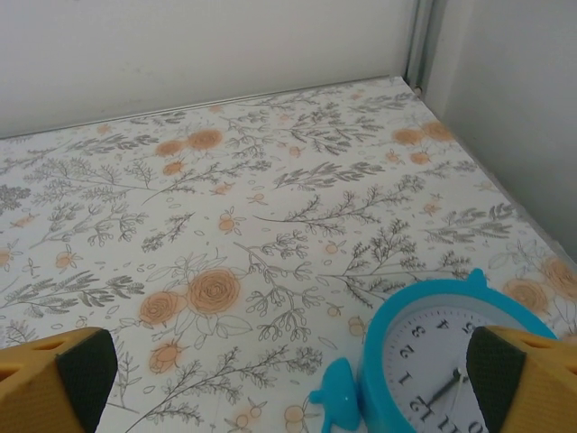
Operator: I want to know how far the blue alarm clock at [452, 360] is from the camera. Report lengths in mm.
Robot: 192 mm
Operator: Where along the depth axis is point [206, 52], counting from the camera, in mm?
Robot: 473 mm
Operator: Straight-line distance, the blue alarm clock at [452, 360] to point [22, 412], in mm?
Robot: 193 mm
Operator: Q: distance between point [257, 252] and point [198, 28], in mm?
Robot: 326 mm
